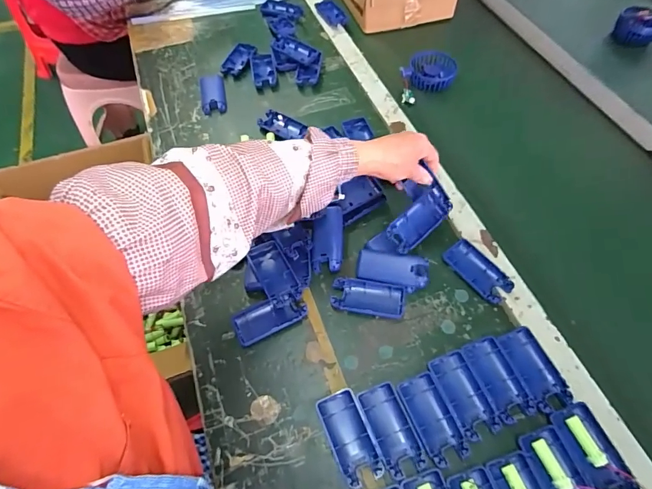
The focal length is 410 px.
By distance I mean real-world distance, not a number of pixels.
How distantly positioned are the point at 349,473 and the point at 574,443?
243 millimetres

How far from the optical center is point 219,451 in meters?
0.449

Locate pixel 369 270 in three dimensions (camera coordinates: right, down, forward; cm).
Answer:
(5.9, 3.5, 54.6)

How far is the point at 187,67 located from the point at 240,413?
0.694 meters

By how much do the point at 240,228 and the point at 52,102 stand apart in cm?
240.9

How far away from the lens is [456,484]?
413mm

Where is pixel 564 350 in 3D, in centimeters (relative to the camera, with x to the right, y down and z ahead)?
(29.2, 13.0, 49.5)

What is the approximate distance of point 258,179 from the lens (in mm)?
400

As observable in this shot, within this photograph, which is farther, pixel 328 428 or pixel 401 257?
pixel 401 257

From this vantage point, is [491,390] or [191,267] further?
[491,390]

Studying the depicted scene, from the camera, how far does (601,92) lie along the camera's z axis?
2.572 ft

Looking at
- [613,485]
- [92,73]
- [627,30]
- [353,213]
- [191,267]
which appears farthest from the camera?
[92,73]

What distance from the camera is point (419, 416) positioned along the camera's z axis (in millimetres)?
454

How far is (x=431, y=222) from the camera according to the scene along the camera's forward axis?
0.554 metres

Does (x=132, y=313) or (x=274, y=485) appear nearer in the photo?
(x=132, y=313)

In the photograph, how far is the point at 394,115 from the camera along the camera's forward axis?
0.732 metres

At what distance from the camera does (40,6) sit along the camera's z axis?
103.2 centimetres

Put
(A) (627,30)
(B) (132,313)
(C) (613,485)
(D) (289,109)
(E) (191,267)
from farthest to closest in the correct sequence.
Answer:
(A) (627,30) → (D) (289,109) → (C) (613,485) → (E) (191,267) → (B) (132,313)

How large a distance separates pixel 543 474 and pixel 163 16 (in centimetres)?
108.5

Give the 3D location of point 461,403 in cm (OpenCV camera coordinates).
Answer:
(15.4, 18.1, 46.2)

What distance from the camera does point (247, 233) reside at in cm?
40.8

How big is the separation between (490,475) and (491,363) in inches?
4.76

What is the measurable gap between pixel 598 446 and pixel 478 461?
12.7 cm
